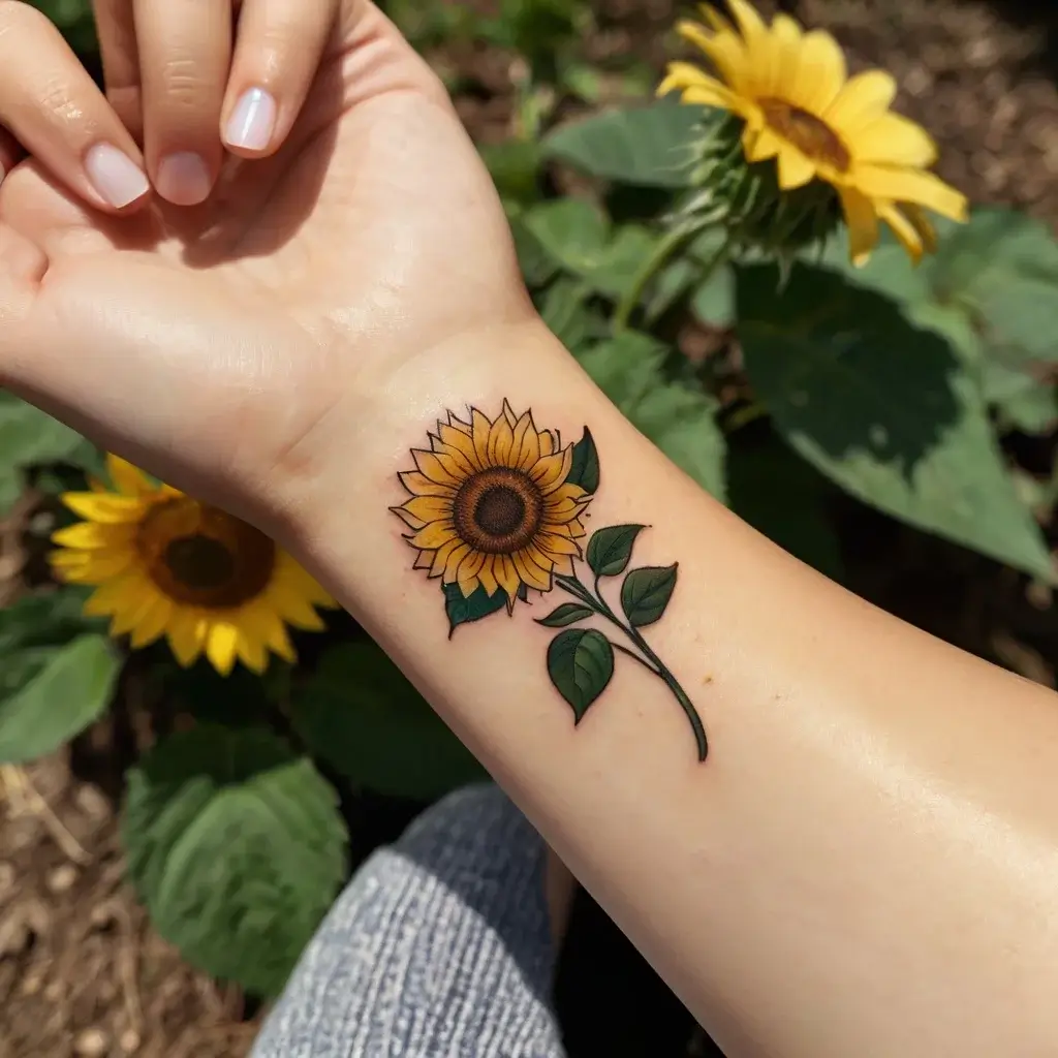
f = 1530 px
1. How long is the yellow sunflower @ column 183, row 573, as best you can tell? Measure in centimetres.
9.9cm, roughly.
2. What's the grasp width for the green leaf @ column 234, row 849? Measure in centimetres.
Approximately 10.1cm.
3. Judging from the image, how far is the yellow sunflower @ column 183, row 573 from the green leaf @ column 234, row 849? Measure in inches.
The distance is about 4.1in.
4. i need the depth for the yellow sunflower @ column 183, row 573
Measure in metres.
Roughly 0.526m.
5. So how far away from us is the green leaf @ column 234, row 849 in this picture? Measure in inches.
The camera is 21.8in from the green leaf @ column 234, row 849.
